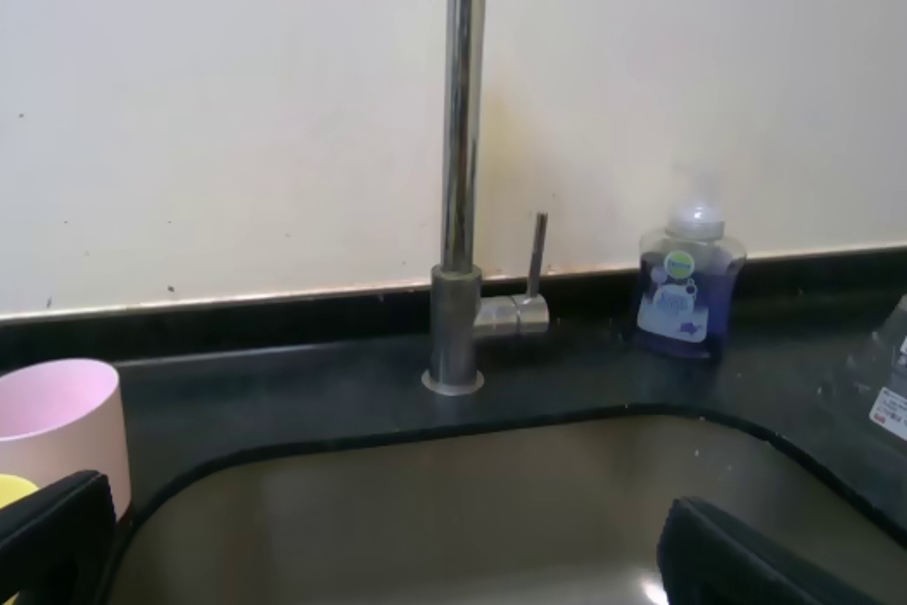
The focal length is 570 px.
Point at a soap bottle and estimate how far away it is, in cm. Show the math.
Pixel: (693, 260)
Edge pixels: (684, 357), (698, 198)
Apparent size = sqrt((698 - 684)^2 + (357 - 198)^2) = 160 px
True size: about 13.2 cm
Depth = focal length * true size / apparent size = 570 * 13.2 / 160 = 47.0 cm
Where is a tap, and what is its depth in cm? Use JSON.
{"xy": [470, 317], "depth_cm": 40.6}
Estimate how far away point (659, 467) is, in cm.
39.1
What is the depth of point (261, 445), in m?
0.37
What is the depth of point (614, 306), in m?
0.54
